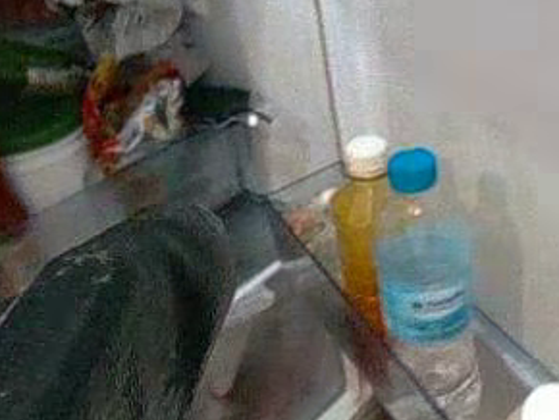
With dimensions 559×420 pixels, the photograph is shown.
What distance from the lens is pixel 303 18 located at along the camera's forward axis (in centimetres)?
71.7

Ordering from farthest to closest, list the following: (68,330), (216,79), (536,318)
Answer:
(216,79)
(536,318)
(68,330)

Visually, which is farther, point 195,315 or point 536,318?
point 536,318

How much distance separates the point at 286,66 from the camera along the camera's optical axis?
76.3cm

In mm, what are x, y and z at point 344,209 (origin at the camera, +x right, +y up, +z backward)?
(43, 1, -512)

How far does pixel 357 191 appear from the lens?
503 mm

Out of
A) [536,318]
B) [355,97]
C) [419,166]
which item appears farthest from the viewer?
[355,97]

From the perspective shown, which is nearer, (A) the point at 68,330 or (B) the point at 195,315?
(A) the point at 68,330

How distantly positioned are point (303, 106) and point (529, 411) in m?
0.453

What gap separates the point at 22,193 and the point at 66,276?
26.42 inches

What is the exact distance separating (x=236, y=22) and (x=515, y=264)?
15.18 inches

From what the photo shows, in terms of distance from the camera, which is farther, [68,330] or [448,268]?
[448,268]

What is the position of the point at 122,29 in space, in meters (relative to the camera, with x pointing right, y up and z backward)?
(-0.143, 0.168, -0.754)

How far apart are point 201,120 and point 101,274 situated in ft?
2.365

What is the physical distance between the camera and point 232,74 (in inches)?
32.18

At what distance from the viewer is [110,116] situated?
75.3 centimetres

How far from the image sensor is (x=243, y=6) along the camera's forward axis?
0.762 metres

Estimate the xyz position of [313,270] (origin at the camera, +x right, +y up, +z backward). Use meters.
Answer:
(0.028, -0.049, -0.639)

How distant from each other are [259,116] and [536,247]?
35.2 centimetres

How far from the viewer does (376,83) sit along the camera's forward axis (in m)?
0.667

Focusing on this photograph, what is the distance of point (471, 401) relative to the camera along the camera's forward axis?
50.1 cm

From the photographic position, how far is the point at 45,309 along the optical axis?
74mm

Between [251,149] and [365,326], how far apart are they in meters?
0.345
